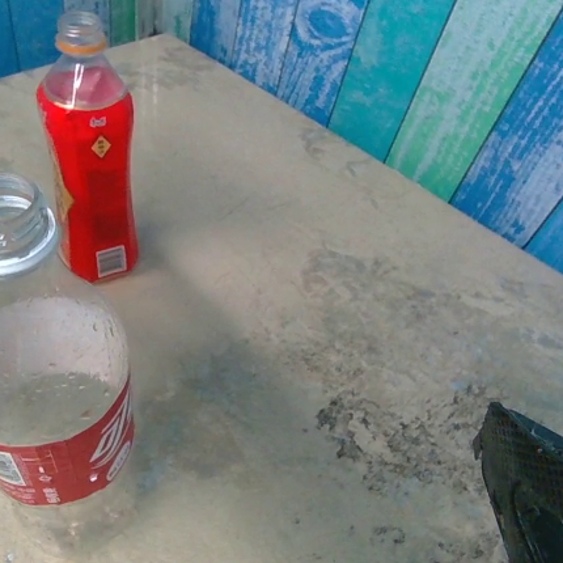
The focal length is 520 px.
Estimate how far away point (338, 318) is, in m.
0.46
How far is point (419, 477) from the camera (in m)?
0.36
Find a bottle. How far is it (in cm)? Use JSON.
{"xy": [85, 104], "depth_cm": 33.0}
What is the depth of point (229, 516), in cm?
33.4
